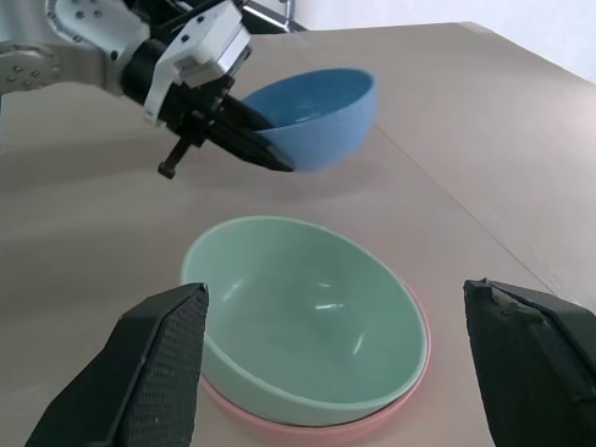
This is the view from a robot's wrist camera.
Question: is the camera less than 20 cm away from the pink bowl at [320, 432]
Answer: Nope.

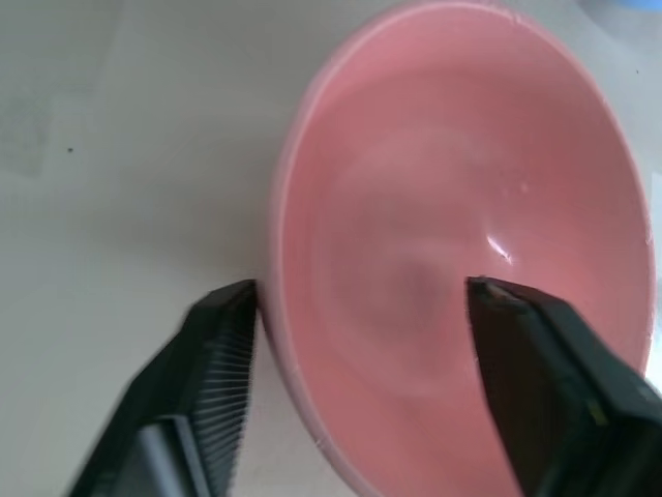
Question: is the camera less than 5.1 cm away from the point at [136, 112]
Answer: Nope.

